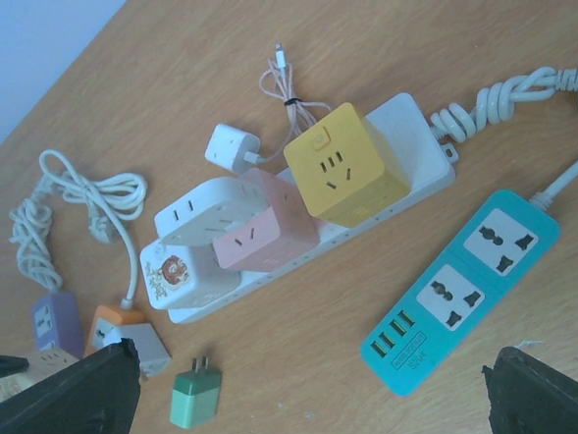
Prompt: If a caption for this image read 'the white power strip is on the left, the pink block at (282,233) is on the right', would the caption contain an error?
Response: yes

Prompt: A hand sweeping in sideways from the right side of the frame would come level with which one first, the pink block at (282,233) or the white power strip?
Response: the white power strip

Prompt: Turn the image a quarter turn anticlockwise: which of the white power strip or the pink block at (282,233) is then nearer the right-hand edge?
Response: the pink block

